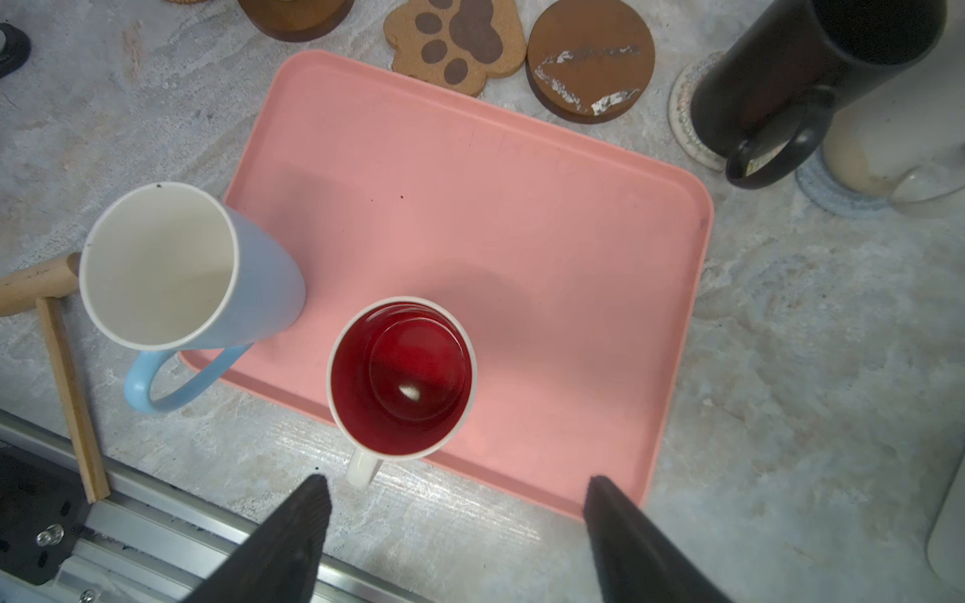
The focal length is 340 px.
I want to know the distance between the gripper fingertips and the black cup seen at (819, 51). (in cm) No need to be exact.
About 29 cm from the black cup seen at (819, 51).
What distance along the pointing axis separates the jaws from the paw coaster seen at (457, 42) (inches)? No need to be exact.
It's 13 in.
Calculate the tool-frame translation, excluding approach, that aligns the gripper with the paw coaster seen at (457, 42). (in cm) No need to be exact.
To line the gripper up with the paw coaster seen at (457, 42) in its own frame, it should move 1 cm left and 15 cm up.
